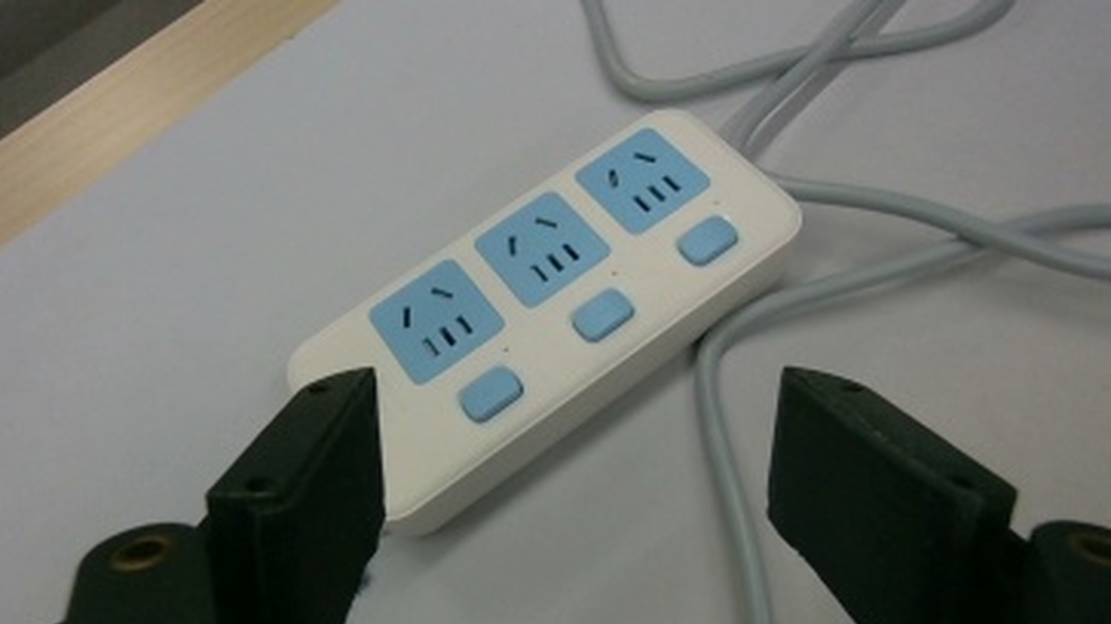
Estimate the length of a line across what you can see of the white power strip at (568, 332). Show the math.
True size ≈ 7.3 cm
Edges: (492, 219), (612, 396)
Size in the image = sqrt((612 - 492)^2 + (396 - 219)^2) = 214 px
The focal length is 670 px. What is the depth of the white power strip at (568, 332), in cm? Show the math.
Depth = focal length * true size / size in the image = 670 * 7.3 / 214 = 22.9 cm
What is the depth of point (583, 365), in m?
0.201
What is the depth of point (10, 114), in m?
1.349
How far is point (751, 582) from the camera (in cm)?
19.5
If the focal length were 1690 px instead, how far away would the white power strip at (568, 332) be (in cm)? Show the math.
Depth = focal length * true size / size in the image = 1690 * 7.3 / 214 = 57.6 cm
